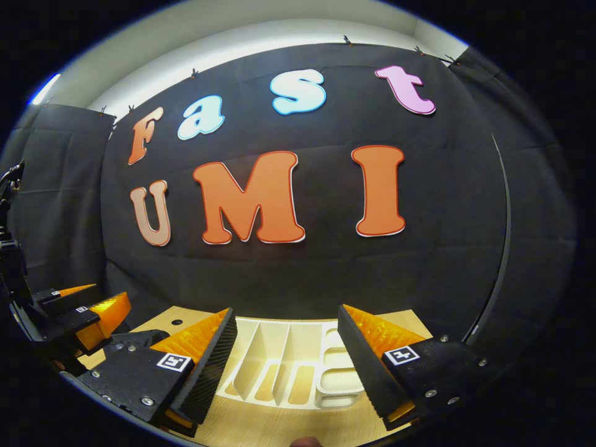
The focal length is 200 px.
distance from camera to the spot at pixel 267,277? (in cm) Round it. 62
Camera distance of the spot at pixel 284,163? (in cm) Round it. 53
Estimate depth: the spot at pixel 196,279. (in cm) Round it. 68
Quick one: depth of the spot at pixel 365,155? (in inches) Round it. 19
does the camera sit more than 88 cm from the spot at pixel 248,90 No
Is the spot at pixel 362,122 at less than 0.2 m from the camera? No
